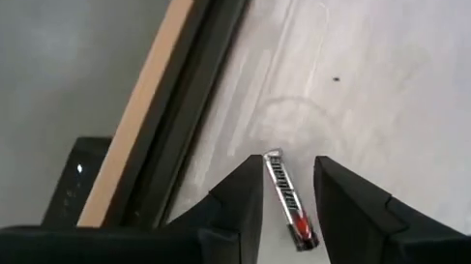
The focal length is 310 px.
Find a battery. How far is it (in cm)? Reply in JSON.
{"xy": [298, 220], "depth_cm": 13.4}
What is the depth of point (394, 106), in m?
0.144
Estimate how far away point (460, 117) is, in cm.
14.3
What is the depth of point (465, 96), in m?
0.144
